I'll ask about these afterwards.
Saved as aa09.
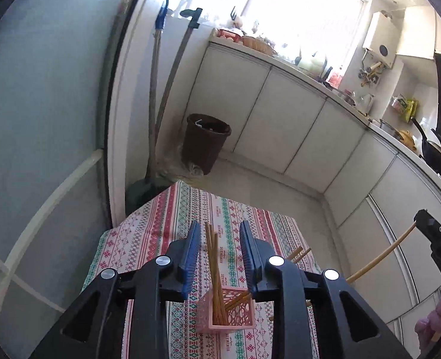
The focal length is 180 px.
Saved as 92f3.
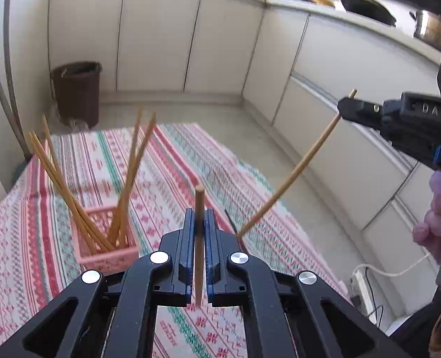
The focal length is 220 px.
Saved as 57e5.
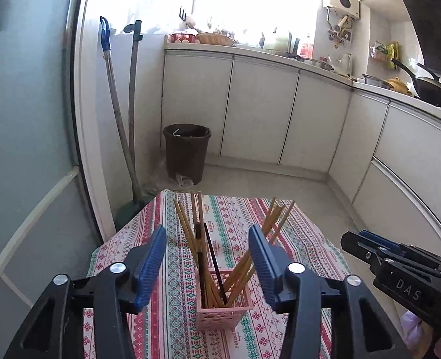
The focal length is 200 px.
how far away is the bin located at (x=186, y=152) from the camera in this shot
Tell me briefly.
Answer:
The depth of the bin located at (x=186, y=152) is 99.6 cm.
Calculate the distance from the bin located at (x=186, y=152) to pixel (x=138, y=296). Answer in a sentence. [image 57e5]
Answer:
Measured in 3D, the distance from the bin located at (x=186, y=152) to pixel (x=138, y=296) is 95.7 cm.
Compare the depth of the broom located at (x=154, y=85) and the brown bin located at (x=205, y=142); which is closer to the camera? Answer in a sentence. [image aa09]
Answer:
Of the broom located at (x=154, y=85) and the brown bin located at (x=205, y=142), nearest the camera position is the broom.
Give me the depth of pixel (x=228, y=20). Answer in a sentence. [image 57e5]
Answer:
Relative to the camera, pixel (x=228, y=20) sits at a depth of 132.2 cm.
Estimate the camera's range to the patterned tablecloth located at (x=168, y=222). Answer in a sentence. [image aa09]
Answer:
From the look of it, the patterned tablecloth located at (x=168, y=222) is 43.9 cm from the camera.
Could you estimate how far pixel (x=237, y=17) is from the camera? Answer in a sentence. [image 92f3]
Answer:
From where the picture was taken, pixel (x=237, y=17) is about 98.7 cm away.
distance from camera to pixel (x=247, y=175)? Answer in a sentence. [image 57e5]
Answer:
From where the picture was taken, pixel (x=247, y=175) is about 131.4 cm away.
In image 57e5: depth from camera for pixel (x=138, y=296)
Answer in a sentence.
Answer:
Relative to the camera, pixel (x=138, y=296) sits at a depth of 6.6 cm.
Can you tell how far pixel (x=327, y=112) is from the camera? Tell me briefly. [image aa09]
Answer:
The z-distance from the camera to pixel (x=327, y=112) is 98.1 cm.
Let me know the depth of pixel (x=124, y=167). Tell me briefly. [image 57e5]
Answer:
In camera coordinates, pixel (x=124, y=167) has a depth of 73.4 cm.
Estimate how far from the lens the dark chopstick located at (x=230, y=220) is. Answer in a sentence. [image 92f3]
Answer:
The z-distance from the camera to the dark chopstick located at (x=230, y=220) is 41.1 cm.
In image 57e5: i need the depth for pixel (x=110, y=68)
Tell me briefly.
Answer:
The depth of pixel (x=110, y=68) is 43.5 cm.
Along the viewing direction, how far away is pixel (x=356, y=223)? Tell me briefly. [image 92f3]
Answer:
Pixel (x=356, y=223) appears at a camera distance of 73.4 cm.
